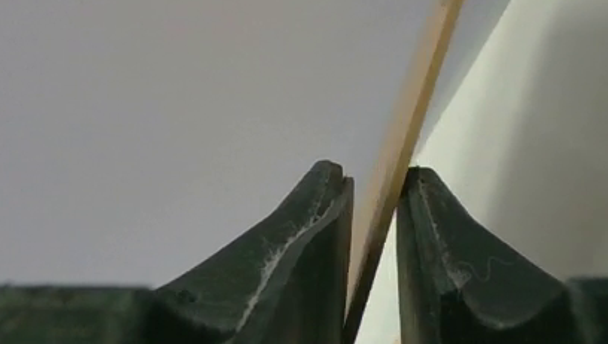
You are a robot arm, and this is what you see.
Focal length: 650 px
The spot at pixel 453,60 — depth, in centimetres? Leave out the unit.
68.0

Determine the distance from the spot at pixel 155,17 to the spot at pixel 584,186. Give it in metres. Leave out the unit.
0.389

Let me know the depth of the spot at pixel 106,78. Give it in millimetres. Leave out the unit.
583

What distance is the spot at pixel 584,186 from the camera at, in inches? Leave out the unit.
19.9

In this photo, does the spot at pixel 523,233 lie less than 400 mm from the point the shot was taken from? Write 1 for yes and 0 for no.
0

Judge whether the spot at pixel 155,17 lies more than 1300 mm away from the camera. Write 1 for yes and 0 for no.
0

